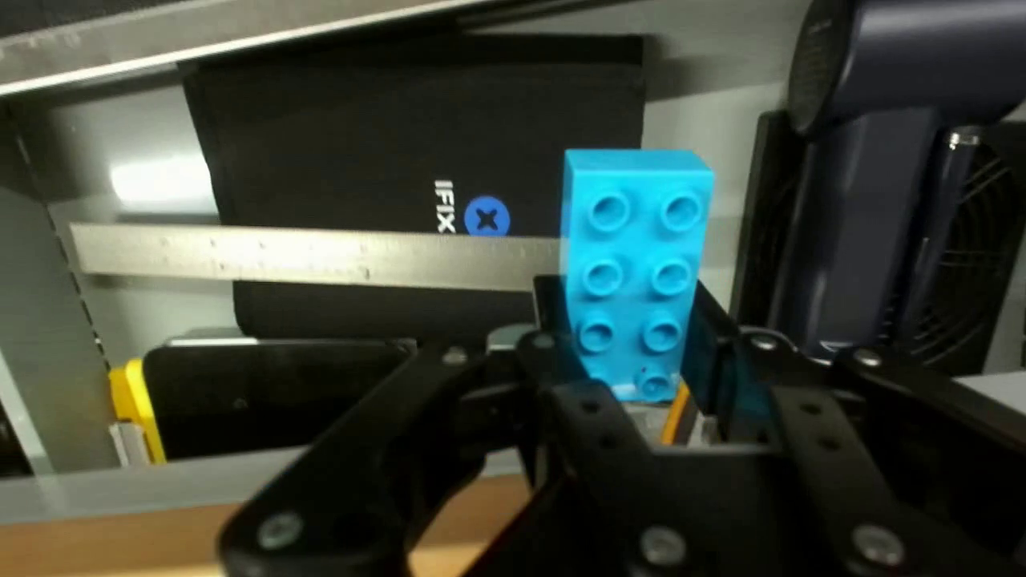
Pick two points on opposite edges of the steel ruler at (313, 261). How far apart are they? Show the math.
True size ≈ 2.6 cm
Opposite edges: (313, 283), (315, 230)
Apparent size = √((315 − 313)² + (283 − 230)²) = 53 px
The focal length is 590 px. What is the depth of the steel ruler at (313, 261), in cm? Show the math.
Depth = focal length × true size ÷ apparent size = 590 × 2.6 ÷ 53 = 28.9 cm
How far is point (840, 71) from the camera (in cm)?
23.6
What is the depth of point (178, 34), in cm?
23.2
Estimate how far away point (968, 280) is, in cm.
28.5
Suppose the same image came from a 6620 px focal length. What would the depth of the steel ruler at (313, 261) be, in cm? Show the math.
Depth = focal length × true size ÷ apparent size = 6620 × 2.6 ÷ 53 = 324.8 cm
